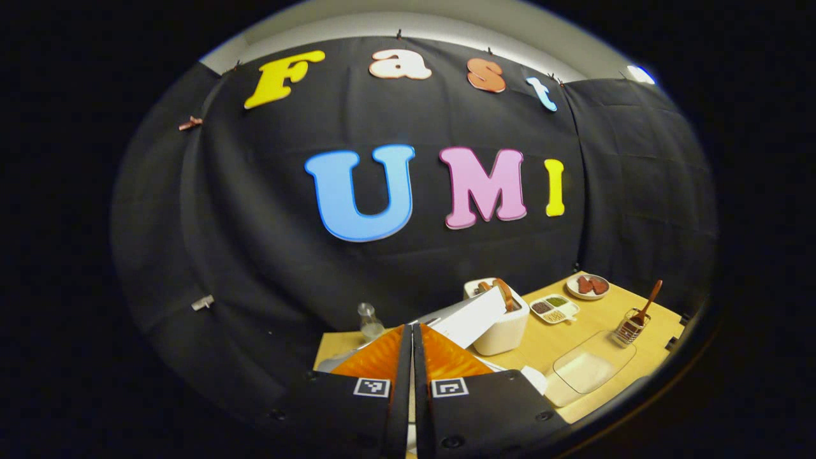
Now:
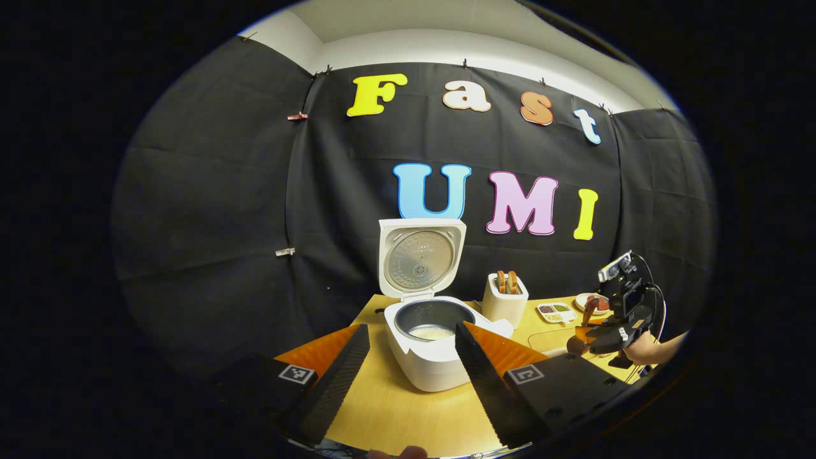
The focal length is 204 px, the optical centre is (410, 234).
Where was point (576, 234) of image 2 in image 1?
[549, 211]
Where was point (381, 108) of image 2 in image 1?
[287, 91]
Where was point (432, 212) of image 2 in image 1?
[369, 215]
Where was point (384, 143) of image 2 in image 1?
[290, 132]
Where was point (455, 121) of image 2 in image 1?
[387, 93]
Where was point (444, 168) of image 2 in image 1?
[376, 153]
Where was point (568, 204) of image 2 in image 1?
[537, 179]
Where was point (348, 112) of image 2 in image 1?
[246, 104]
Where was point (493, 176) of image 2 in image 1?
[445, 154]
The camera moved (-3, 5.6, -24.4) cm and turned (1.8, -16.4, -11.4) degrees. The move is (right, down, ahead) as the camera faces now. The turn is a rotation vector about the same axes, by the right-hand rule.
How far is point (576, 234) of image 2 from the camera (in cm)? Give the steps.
Match in image 1: (549, 211)
Lens distortion: too large to triangulate
Estimated depth ≈ 79.2 cm
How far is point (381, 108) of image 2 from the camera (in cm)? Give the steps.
Match in image 1: (287, 91)
Lens distortion: too large to triangulate
Estimated depth ≈ 78.3 cm
